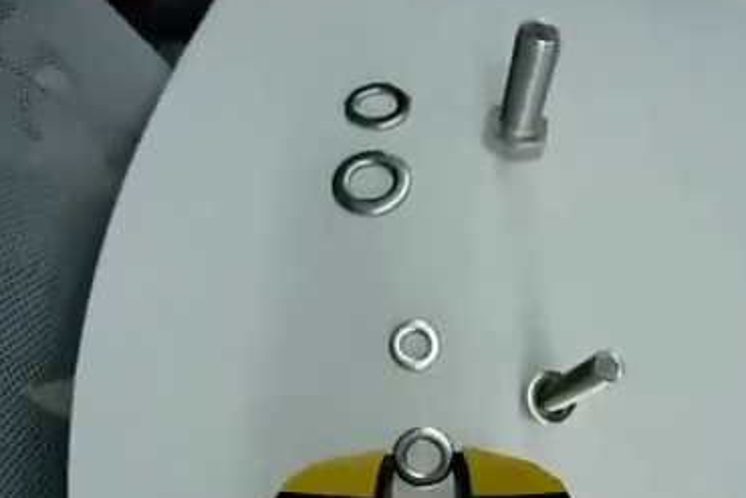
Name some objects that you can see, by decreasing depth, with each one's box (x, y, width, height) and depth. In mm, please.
1. silver metal bolt: [488, 20, 73, 137], 189 mm
2. silver metal bolt: [526, 351, 99, 72], 128 mm

